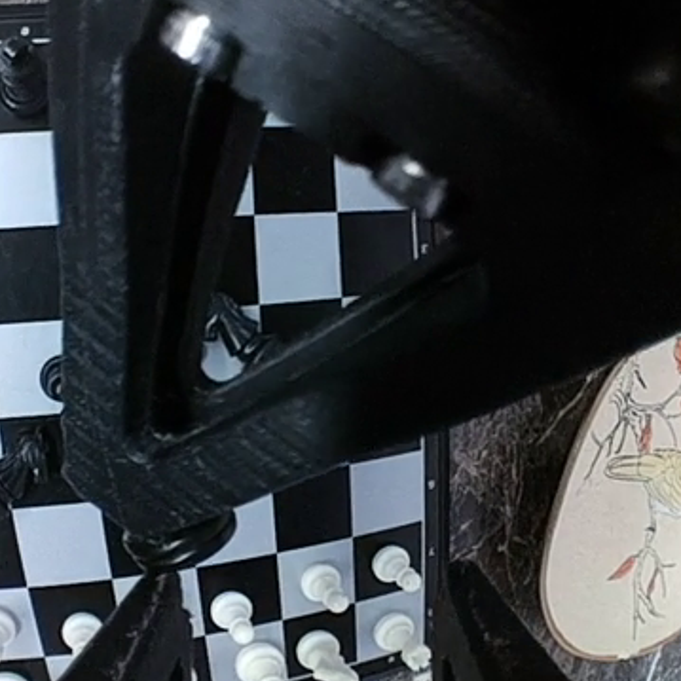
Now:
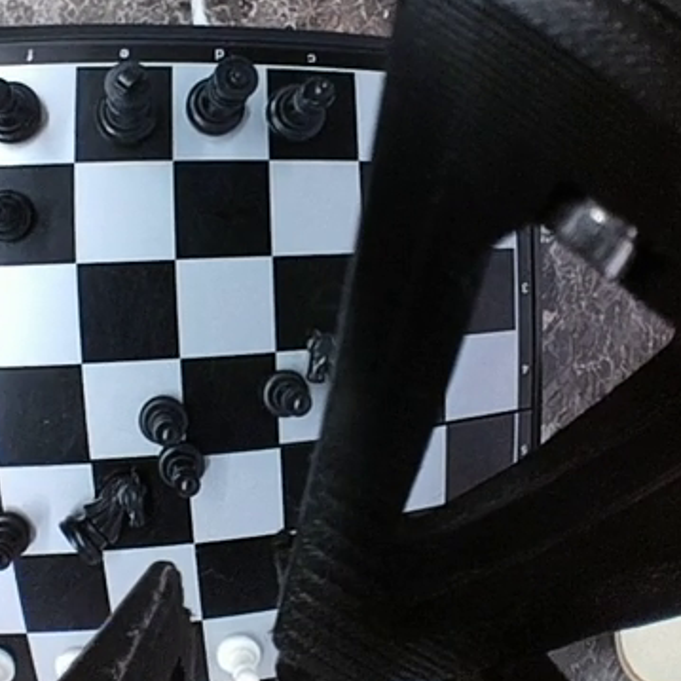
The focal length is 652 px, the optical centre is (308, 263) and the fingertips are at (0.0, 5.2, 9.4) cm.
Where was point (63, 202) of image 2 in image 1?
out of view
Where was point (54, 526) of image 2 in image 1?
out of view
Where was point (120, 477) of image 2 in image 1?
[24, 434]
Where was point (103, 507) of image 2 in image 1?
[8, 464]
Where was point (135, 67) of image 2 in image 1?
[26, 41]
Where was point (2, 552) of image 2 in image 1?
out of view
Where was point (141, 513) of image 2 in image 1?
[44, 469]
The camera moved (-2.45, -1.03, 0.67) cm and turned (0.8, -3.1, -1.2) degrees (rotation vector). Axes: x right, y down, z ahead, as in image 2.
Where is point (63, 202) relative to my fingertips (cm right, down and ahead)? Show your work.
In image 1: out of view, so can't triangulate
Depth ≈ 19.3 cm
Right of the camera ≈ -7.6 cm
Down from the camera ≈ -1.9 cm
Offset = (right, down, depth) − fingertips = (-7.6, -1.9, 19.3) − (0.0, 5.2, 9.4) = (-7.6, -7.1, 9.9) cm
If I closed now, would that point be between the fingertips? no
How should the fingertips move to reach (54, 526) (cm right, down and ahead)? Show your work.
In image 1: out of view, so can't triangulate
Depth ≈ 19.1 cm
Right of the camera ≈ -8.4 cm
Down from the camera ≈ 8.6 cm
Offset = (right, down, depth) − fingertips = (-8.4, 8.6, 19.1) − (0.0, 5.2, 9.4) = (-8.4, 3.4, 9.7) cm
If I closed now, would that point be between the fingertips? no
